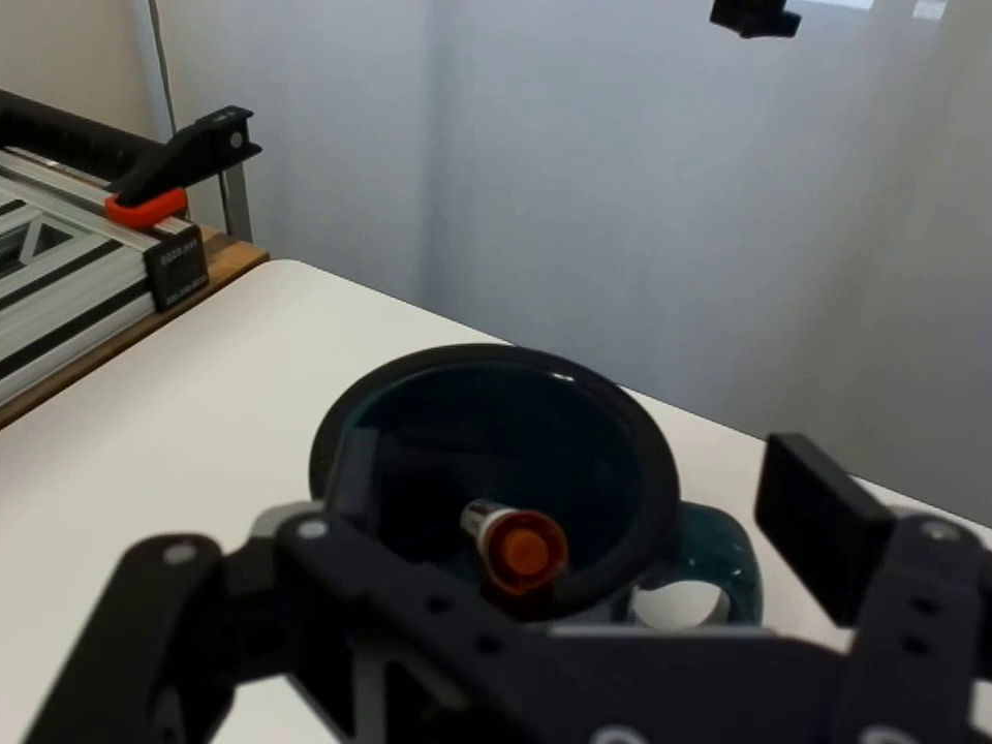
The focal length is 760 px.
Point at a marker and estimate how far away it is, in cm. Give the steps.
Position in the image: (521, 540)
Edge pixels: (482, 558), (554, 519)
Apparent span = √((554 - 482)² + (558 - 519)²) = 82 px
Real span ≈ 1.9 cm
Depth = focal length × real span / apparent span = 760 × 1.9 / 82 = 17.6 cm
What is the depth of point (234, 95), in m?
1.29
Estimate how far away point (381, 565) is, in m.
0.10
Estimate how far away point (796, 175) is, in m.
0.87
